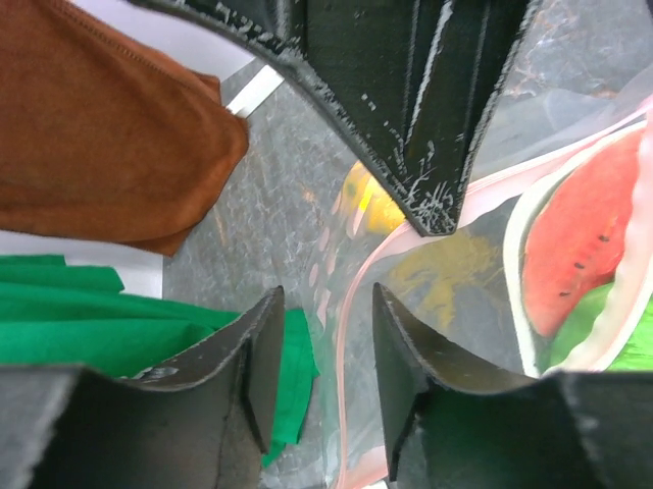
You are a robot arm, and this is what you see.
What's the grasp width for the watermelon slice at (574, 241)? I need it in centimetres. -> 5.3 cm.
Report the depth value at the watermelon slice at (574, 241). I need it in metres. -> 0.240 m.
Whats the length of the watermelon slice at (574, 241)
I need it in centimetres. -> 10.9 cm.
